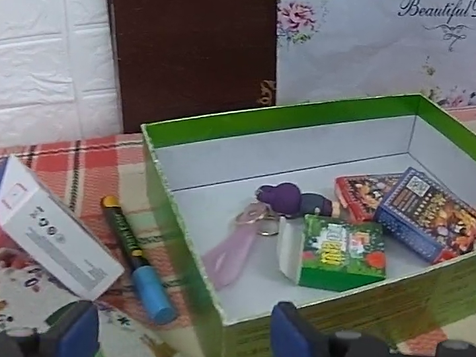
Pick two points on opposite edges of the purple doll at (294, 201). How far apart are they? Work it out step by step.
Actual span ≈ 6.1 cm
Endpoints: (259, 187), (330, 217)
Span in pixels = sqrt((330 - 259)^2 + (217 - 187)^2) = 77 px
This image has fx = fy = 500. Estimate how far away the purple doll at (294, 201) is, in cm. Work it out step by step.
Depth = focal length * actual span / span in pixels = 500 * 6.1 / 77 = 39.6 cm
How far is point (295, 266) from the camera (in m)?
0.331
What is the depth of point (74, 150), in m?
0.507
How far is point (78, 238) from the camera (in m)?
0.274
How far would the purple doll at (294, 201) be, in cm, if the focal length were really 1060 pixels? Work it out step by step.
Depth = focal length * actual span / span in pixels = 1060 * 6.1 / 77 = 84.0 cm
